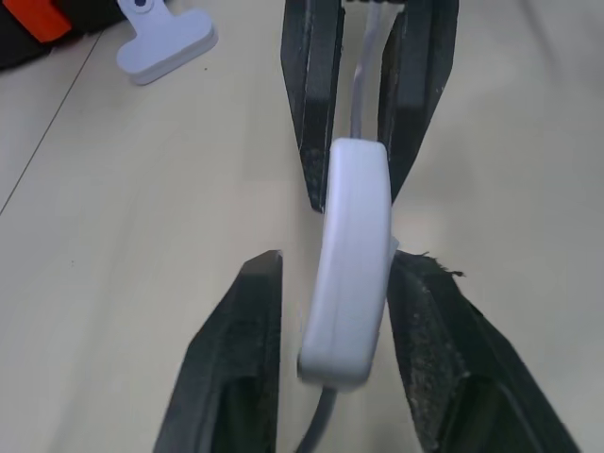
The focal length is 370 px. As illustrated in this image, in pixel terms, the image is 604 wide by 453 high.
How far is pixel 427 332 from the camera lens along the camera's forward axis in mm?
74

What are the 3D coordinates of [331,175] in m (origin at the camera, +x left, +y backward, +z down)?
(-0.007, -0.084, -0.012)

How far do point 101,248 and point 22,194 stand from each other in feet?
0.318

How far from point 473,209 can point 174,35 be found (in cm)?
23.6

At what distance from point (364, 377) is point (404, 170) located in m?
0.053

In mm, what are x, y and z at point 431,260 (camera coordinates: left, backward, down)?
(-30, -86, 8)

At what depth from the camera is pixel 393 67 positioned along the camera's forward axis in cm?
10.4

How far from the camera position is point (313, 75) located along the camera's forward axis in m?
0.094

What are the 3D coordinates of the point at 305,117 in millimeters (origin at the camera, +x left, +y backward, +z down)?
(-1, -93, -28)

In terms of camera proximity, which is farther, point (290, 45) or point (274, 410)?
point (290, 45)

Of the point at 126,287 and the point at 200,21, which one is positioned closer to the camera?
the point at 126,287

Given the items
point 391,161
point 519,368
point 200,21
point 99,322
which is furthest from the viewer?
point 200,21

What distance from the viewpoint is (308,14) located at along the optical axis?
10.2 centimetres

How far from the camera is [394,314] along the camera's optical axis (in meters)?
0.093

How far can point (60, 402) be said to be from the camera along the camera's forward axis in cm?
17.1

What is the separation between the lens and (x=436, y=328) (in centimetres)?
6.9

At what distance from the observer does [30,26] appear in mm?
282

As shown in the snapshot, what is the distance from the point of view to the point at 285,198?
192 millimetres

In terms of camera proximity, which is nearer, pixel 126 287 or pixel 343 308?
pixel 343 308

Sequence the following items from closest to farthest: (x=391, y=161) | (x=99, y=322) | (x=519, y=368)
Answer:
(x=519, y=368)
(x=391, y=161)
(x=99, y=322)

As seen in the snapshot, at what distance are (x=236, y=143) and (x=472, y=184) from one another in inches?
5.14

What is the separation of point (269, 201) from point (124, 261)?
85 mm

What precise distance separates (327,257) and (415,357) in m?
0.030
